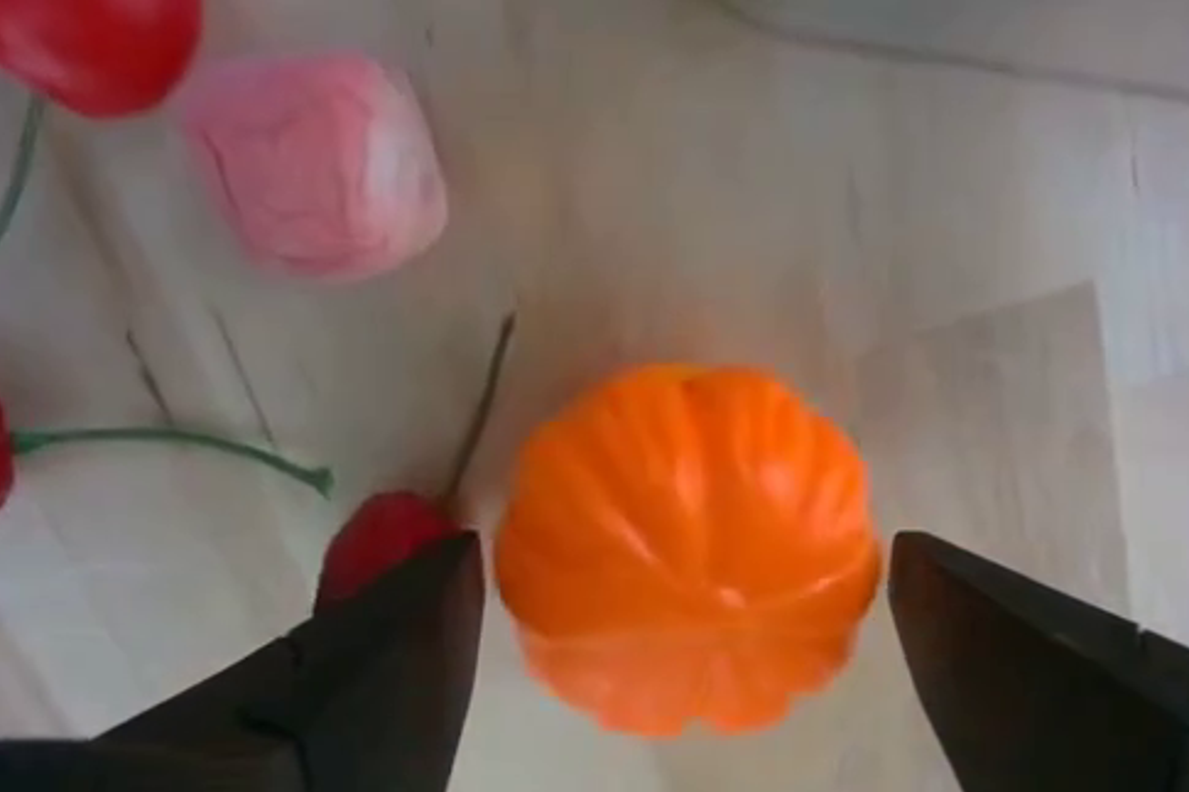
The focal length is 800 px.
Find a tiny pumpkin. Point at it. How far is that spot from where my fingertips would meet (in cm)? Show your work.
Where the fingertips would meet: at (714, 567), depth ≈ 10.9 cm
Tiny pumpkin: at (690, 557), depth ≈ 9.4 cm
Ahead = object depth - fingertip depth = 9.4 - 10.9 = -1.5 cm
Right of the fingertips ≈ -0.4 cm
Down from the fingertips ≈ -0.4 cm
Distance = √(ahead² + right² + down²) = √((-1.5)² + (-0.4)² + (-0.4)²) = 1.6 cm
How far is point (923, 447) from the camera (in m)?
0.130
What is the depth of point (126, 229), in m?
0.106
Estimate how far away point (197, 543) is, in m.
0.120
